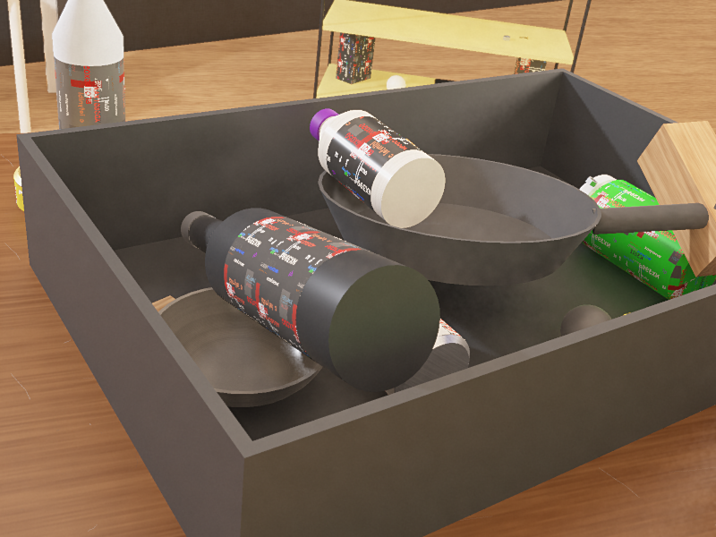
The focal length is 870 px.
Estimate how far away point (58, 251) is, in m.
0.647
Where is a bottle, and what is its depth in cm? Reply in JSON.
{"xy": [379, 166], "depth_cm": 68.8}
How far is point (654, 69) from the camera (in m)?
3.868
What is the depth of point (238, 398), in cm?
57.6
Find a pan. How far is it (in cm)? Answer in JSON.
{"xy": [499, 217], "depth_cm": 82.2}
